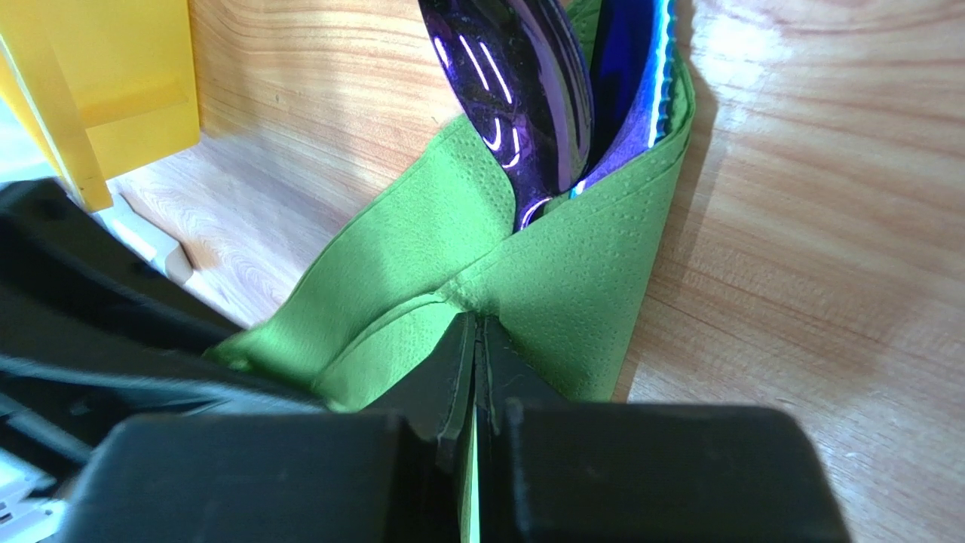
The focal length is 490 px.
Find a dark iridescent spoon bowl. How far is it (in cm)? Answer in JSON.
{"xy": [503, 40], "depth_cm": 8.6}
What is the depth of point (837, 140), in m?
0.070
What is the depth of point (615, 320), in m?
0.108
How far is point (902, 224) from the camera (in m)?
0.070
